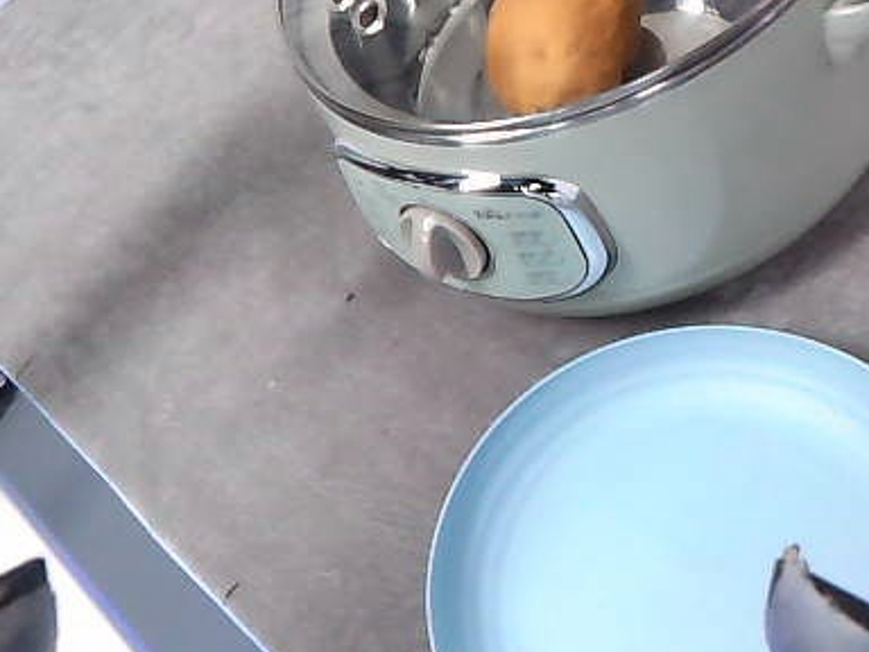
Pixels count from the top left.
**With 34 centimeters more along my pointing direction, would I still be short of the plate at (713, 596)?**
No.

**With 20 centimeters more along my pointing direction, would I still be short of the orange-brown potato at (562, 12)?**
Yes.

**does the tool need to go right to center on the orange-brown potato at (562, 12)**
Yes.

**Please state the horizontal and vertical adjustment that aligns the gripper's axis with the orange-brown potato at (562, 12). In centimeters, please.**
Right by 5.9 centimeters / up by 6.5 centimeters.

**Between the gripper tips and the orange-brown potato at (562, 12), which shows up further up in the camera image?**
The orange-brown potato at (562, 12).

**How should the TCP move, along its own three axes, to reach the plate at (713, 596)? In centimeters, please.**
Right by 11.0 centimeters / down by 13.5 centimeters / forward by 20.8 centimeters.

